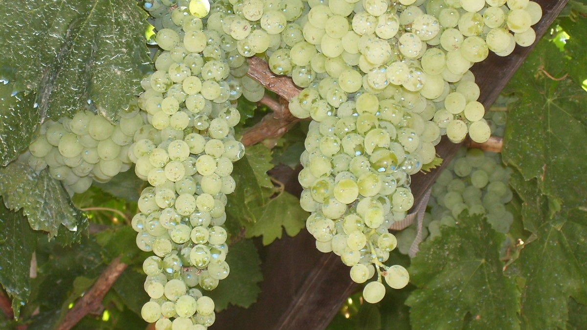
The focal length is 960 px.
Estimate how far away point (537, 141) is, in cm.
76.9
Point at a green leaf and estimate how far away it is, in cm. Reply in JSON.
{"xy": [463, 280], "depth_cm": 76.2}
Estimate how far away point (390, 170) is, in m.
0.520
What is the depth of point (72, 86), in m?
0.579
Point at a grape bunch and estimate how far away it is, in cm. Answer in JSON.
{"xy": [464, 194], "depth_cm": 83.1}
